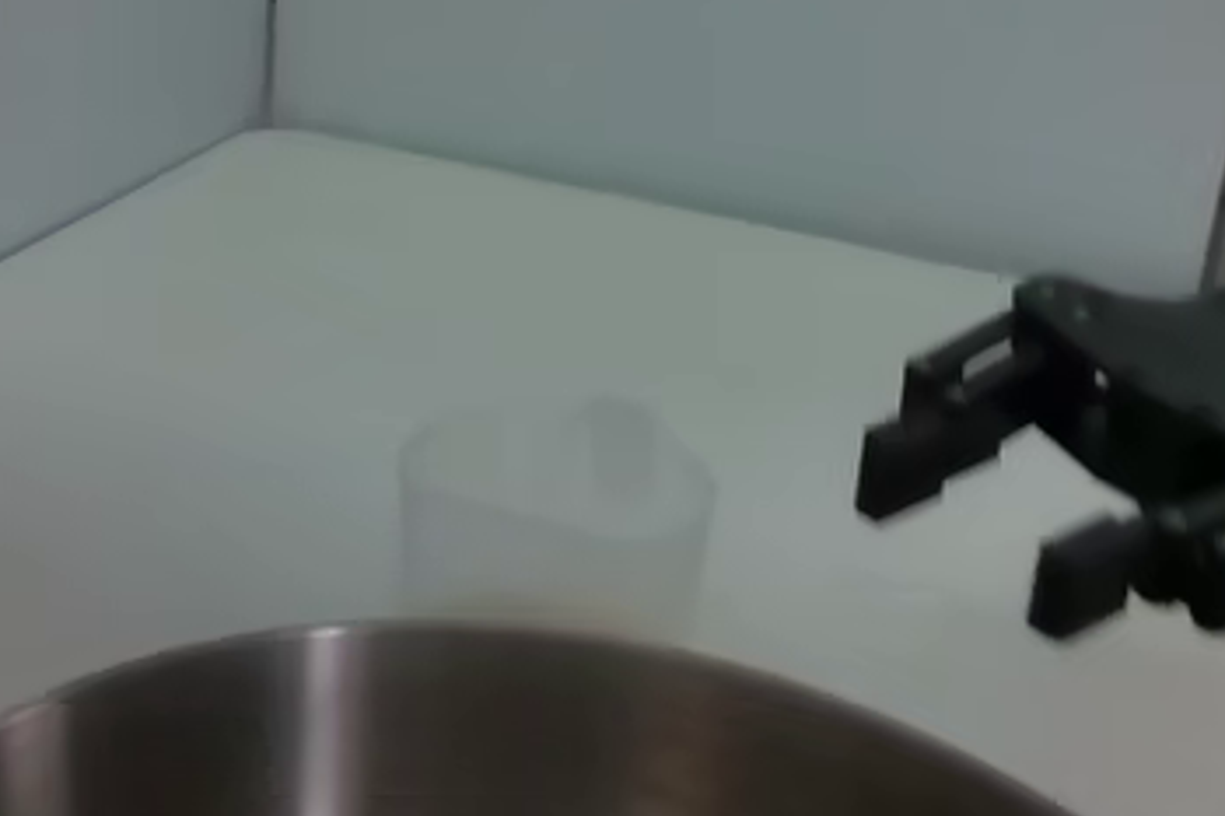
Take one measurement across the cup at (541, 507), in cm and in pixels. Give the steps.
Real size ≈ 8.9 cm
Opposite edges: (399, 492), (713, 526)
Size in pixels = sqrt((713 - 399)^2 + (526 - 492)^2) = 316 px
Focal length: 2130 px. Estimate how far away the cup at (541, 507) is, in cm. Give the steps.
Distance from the camera = focal length * real size / size in pixels = 2130 * 8.9 / 316 = 60.0 cm
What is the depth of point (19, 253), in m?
0.794
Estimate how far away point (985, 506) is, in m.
0.646
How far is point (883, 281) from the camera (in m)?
0.824
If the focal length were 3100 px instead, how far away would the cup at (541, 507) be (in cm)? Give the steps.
Distance from the camera = focal length * real size / size in pixels = 3100 * 8.9 / 316 = 87.3 cm
